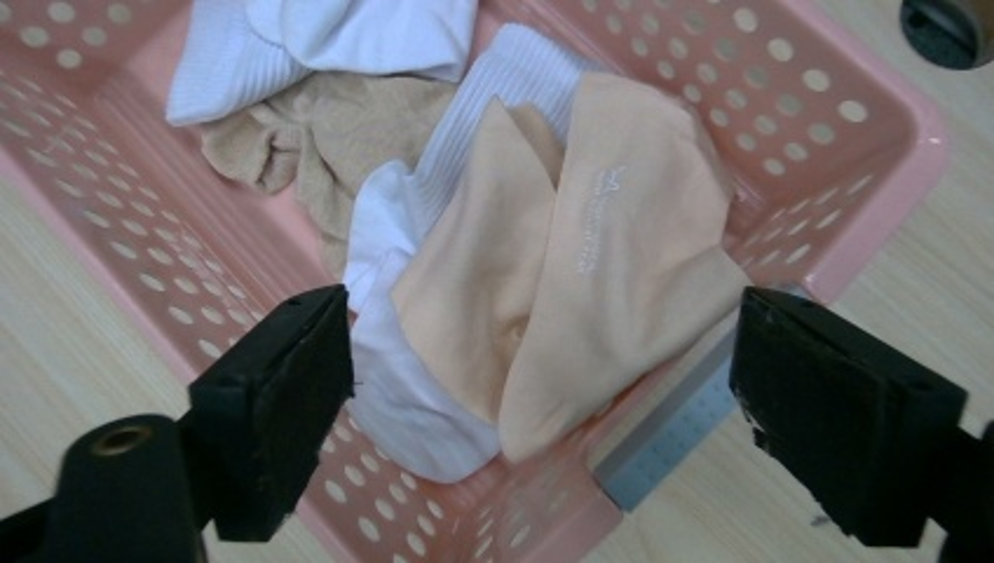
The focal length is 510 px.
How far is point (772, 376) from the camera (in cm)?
8.3
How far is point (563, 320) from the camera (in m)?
0.180
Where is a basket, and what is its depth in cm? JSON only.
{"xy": [198, 249], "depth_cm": 21.5}
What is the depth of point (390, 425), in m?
0.211
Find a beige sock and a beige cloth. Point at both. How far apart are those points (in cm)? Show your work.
Beige sock: pixel (465, 289), depth ~ 18.5 cm
Beige cloth: pixel (641, 280), depth ~ 17.8 cm
Gap across the image ~ 6.2 cm
Depth gap = 18.5 - 17.8 = 0.7 cm
Distance = sqrt(gap across the image**2 + depth gap**2) = sqrt(6.2**2 + 0.7**2) = 6.2 cm
